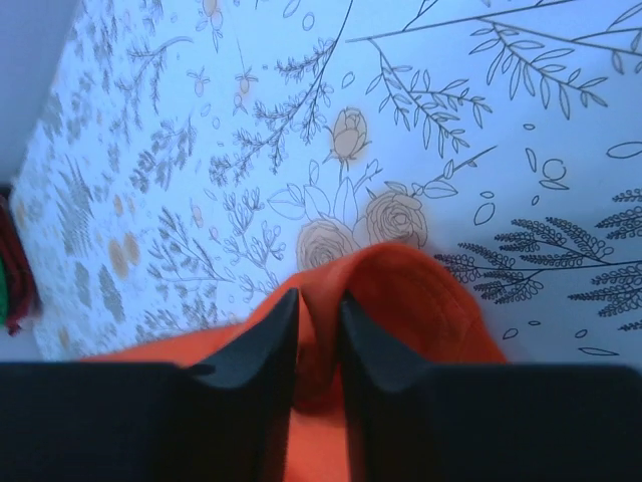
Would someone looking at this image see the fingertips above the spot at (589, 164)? no
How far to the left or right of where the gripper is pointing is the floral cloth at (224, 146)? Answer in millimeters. left 51
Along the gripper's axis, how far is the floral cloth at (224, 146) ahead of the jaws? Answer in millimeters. 94
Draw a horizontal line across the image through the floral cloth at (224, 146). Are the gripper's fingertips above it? no
